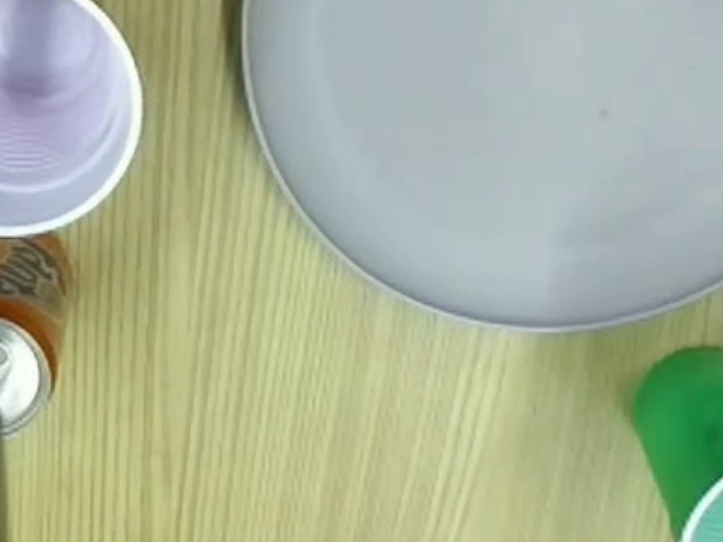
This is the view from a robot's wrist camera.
Determine the distance from the green cup at [694, 423] to the spot at pixel [320, 55]. Measure in metres. -> Looks like 0.214 m.
The spot at pixel [477, 533] and the spot at pixel [320, 55]: which is further from the camera? -> The spot at pixel [477, 533] is the more distant one.
How much distance separates the camera from the green cup at [694, 423] (metres)? -> Roughly 0.591 m from the viewpoint.
Let me know the depth of the spot at pixel [88, 331]. Measure in metres. -> Estimated at 0.603 m.
Please report the distance between the lens and the spot at pixel [294, 189]. Measure in metres. -> About 0.585 m from the camera.
How far do you reckon the spot at pixel [477, 533] is from the spot at pixel [651, 107] (metres)? -> approx 0.210 m
For the log: distance between the spot at pixel [294, 189] and the spot at pixel [367, 73] (metres)? -> Straight line: 0.056 m.
